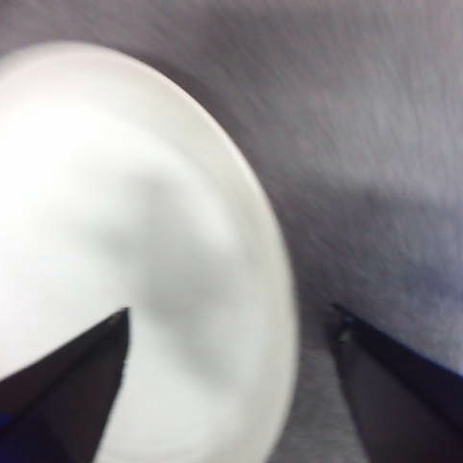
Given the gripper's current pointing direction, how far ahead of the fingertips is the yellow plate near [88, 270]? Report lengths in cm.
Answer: 7.3 cm
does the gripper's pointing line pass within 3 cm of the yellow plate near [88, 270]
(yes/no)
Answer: no
